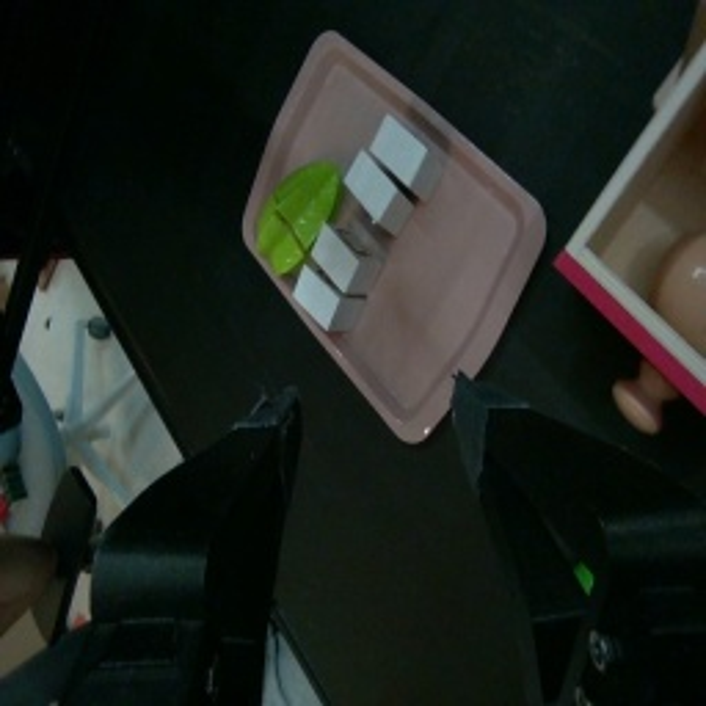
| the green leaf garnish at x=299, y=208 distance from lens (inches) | 14 |
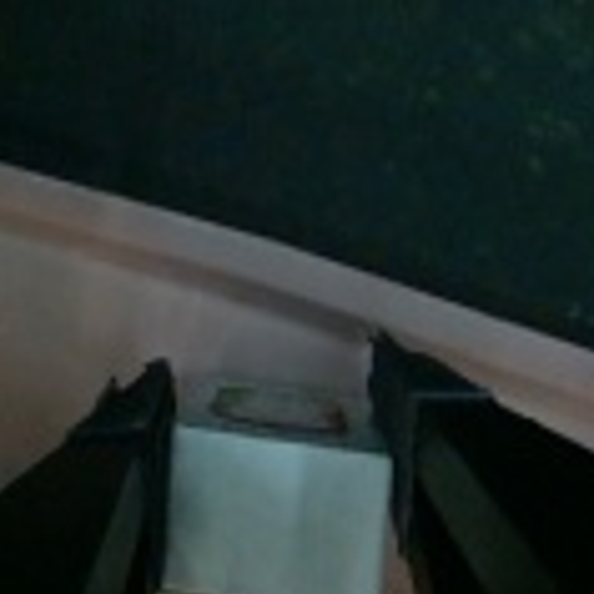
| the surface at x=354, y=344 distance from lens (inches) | 7 |
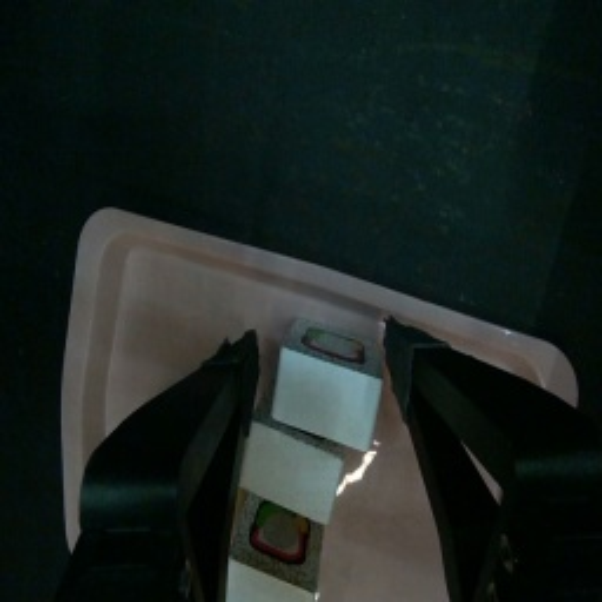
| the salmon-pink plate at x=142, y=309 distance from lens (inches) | 8 |
